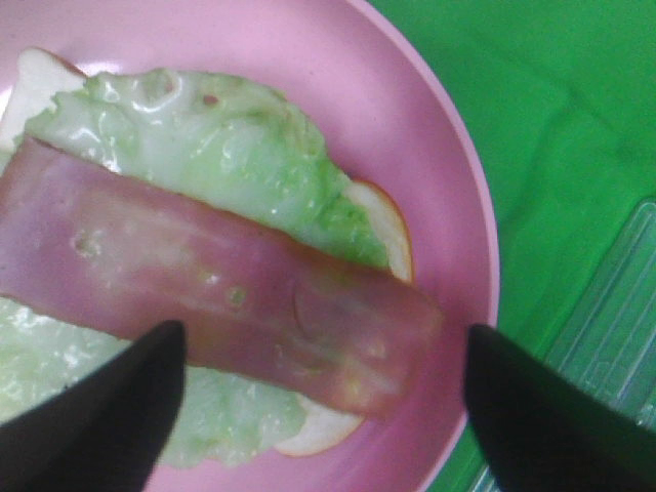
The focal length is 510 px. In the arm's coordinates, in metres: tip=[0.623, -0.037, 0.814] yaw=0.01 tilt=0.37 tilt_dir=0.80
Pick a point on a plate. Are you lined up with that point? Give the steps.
Plate: pixel (387, 120)
Spot straight below the gripper: (298, 323)
Offset right in the image ~ 0.033 m
Offset up in the image ~ 0.062 m
Image right, in the arm's axes = (cos(yaw), sin(yaw)) = (cos(0.01), sin(0.01)) = (1.000, 0.010)
Image up, in the arm's axes = (-sin(yaw), cos(yaw)) = (-0.010, 1.000)
Move = offset right * image right + offset up * image up = 0.033 * (1.000, 0.010) + 0.062 * (-0.010, 1.000) = (0.032, 0.062) m
Target = tip + move = (0.623, -0.037) + (0.032, 0.062) = (0.655, 0.025) m
Distance to move = sqrt(0.032**2 + 0.062**2) = 0.070 m
Lined up (within 0.02 m)? 0.070 >= 0.02, so no
